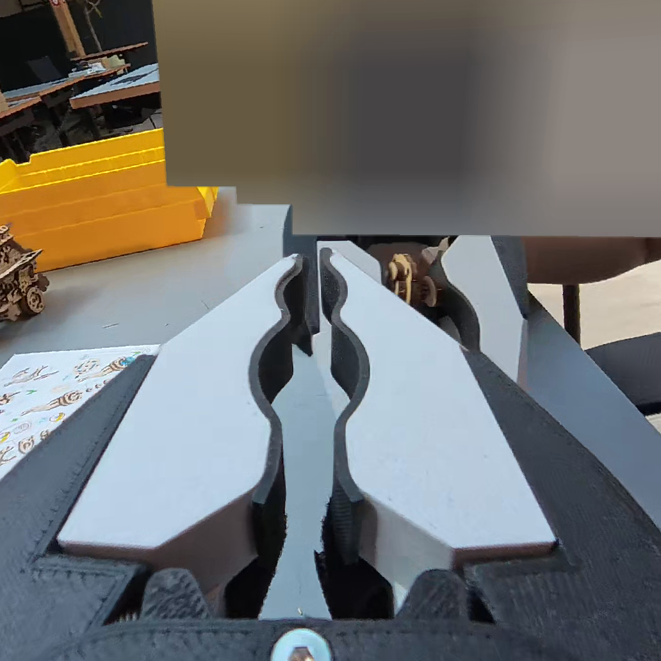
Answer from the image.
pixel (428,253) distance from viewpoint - 9.0 inches
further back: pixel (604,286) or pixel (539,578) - pixel (604,286)
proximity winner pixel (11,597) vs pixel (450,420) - pixel (11,597)
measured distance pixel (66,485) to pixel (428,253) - 7.2 inches
